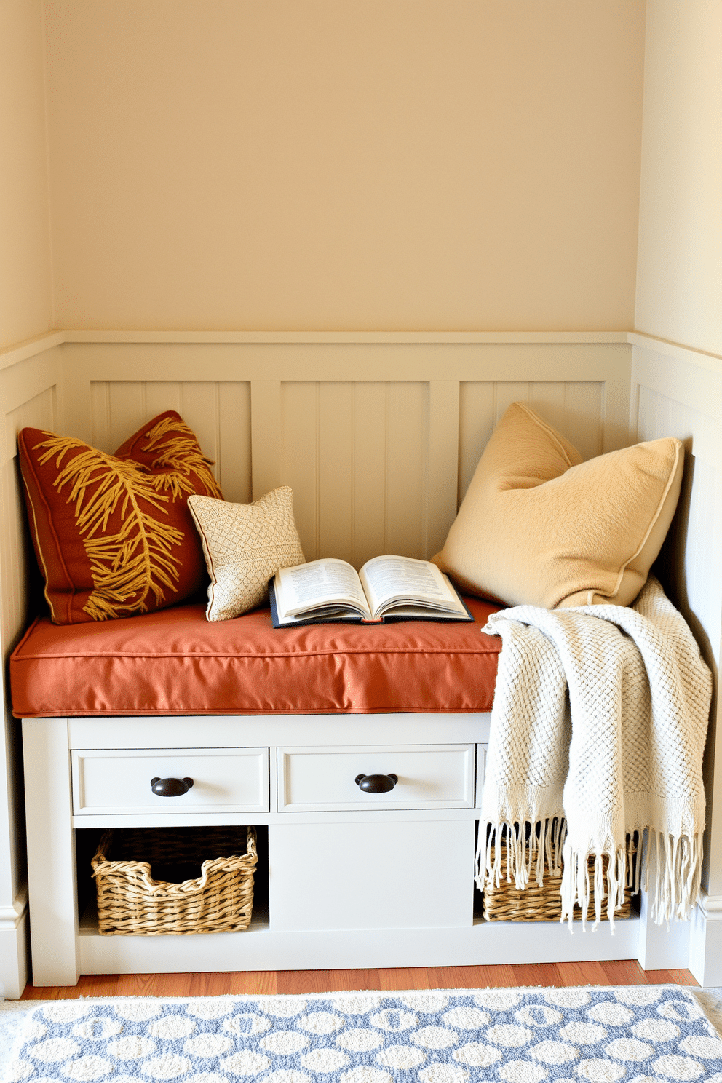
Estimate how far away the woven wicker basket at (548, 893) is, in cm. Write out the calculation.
Edge pixels: (500, 866), (631, 913)
Physical size ≈ 26.1 cm
Size in pixels = sqrt((631 - 500)^2 + (913 - 866)^2) = 139 px
Focal length ≈ 1060 px
Depth = focal length * physical size / size in pixels = 1060 * 26.1 / 139 = 199.0 cm
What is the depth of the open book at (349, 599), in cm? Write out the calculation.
Edge pixels: (269, 593), (454, 587)
Physical size ≈ 35.5 cm
Size in pixels = sqrt((454 - 269)^2 + (593 - 587)^2) = 185 px
Depth = focal length * physical size / size in pixels = 1060 * 35.5 / 185 = 203.4 cm
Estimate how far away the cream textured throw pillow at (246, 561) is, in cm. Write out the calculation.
Edge pixels: (204, 496), (226, 619)
Physical size ≈ 25.2 cm
Size in pixels = sqrt((226 - 204)^2 + (619 - 496)^2) = 125 px
Depth = focal length * physical size / size in pixels = 1060 * 25.2 / 125 = 213.7 cm
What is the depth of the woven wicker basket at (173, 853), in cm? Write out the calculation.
Edge pixels: (90, 865), (257, 859)
Physical size ≈ 30.5 cm
Size in pixels = sqrt((257 - 90)^2 + (865 - 859)^2) = 167 px
Depth = focal length * physical size / size in pixels = 1060 * 30.5 / 167 = 193.6 cm
